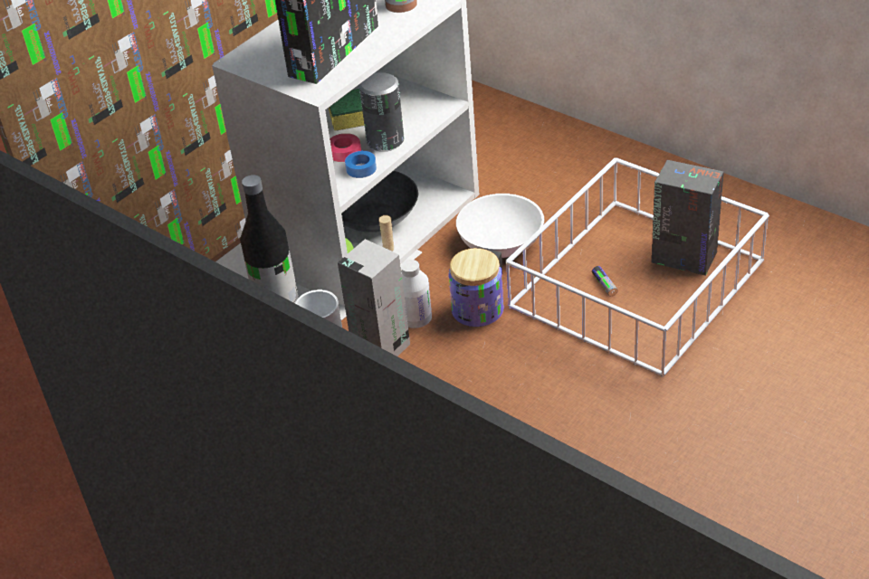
distance from pixel (349, 99) to the battery at (605, 280) (m)	0.55
viewer distance to the can at (382, 111) (m)	2.25
pixel (256, 137) distance from viewpoint (m)	2.21
depth reading for the battery at (605, 280) (m)	2.32
